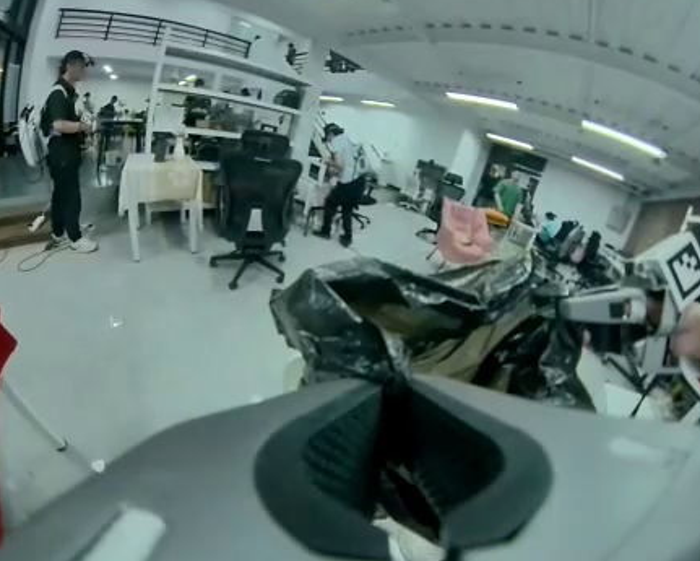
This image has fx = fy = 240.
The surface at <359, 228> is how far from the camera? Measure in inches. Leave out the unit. 149.4
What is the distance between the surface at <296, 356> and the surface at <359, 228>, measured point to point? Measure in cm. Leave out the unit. 271.2
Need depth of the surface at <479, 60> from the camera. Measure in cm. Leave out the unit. 240.1
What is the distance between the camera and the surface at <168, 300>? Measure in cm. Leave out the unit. 154.0
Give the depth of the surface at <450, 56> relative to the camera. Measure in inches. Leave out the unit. 102.2
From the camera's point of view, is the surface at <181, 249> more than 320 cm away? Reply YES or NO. NO.
